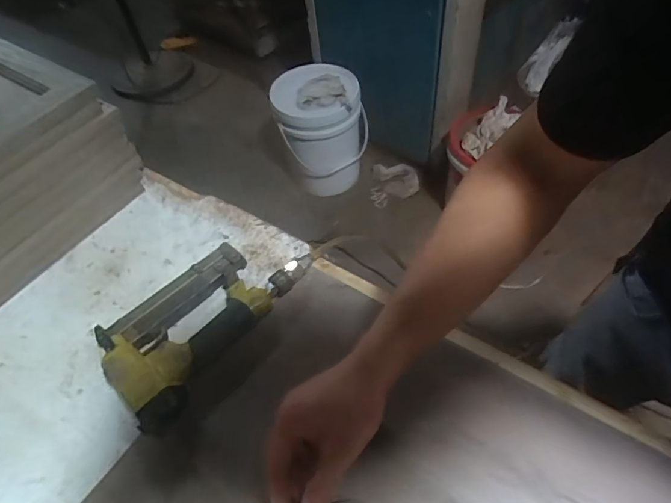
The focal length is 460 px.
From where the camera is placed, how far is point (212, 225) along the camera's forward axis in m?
0.634

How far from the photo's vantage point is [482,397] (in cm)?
45.2

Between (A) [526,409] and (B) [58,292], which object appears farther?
(B) [58,292]

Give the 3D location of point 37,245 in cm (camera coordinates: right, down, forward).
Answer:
(-37.7, -0.8, 59.7)

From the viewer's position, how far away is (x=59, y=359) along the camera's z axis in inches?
21.11

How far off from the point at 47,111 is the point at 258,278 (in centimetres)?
30.2

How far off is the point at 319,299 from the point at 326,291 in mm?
13

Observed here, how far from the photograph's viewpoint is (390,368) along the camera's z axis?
0.381 meters

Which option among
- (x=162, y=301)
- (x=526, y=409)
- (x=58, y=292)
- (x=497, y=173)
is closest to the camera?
(x=497, y=173)

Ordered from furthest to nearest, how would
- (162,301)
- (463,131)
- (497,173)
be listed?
(463,131), (162,301), (497,173)

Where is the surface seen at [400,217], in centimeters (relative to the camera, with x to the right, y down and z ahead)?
(26.0, -13.5, 181.2)

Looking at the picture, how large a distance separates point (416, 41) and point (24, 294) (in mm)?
1455

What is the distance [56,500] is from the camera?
1.465 feet

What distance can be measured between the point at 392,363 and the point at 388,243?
140.4cm

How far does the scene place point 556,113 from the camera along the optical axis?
293mm

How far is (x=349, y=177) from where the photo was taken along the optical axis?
181.1 centimetres

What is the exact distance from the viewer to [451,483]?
40.6 cm

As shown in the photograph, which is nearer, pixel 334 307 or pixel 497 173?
pixel 497 173

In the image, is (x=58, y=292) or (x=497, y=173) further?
(x=58, y=292)

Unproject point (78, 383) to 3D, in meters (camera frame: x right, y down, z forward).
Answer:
(-0.280, 0.144, 0.516)

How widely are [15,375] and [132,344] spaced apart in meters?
0.149

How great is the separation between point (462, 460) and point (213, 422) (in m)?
0.240

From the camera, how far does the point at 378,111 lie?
182.2 centimetres
